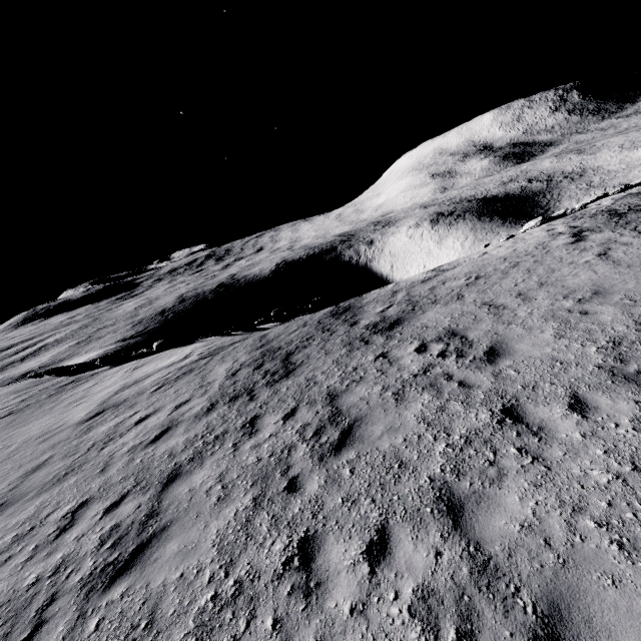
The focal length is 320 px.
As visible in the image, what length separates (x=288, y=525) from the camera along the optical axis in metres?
5.00

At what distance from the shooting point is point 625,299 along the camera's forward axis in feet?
26.7

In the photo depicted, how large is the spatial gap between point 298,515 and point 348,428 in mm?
2092

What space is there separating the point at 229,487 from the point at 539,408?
19.3 feet

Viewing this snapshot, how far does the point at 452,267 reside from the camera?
56.3 ft

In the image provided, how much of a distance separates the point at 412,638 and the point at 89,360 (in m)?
65.3

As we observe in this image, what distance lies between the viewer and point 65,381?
20781 mm

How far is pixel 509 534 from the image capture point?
3.90 m

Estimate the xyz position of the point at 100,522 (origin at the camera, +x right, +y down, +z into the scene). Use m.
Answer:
(-4.43, 4.06, 6.45)

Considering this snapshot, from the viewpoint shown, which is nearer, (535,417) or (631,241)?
(535,417)

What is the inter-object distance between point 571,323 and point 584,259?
5.50m

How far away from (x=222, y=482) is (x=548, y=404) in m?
6.29

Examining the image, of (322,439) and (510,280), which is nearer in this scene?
(322,439)

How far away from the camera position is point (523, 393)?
614cm

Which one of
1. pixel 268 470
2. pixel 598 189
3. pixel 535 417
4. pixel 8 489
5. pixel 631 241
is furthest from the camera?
pixel 598 189

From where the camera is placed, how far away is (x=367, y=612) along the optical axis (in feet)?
11.8

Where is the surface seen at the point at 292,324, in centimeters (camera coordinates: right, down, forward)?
(-137, 17, 1591)

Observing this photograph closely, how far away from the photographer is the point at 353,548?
4340 millimetres

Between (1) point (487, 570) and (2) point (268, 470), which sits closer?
(1) point (487, 570)

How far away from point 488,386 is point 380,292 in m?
10.4

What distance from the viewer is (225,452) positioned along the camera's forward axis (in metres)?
7.37

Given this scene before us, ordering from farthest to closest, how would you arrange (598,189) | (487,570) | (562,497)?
(598,189), (562,497), (487,570)

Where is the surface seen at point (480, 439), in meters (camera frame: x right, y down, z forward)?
(2.70, 2.00, 5.41)
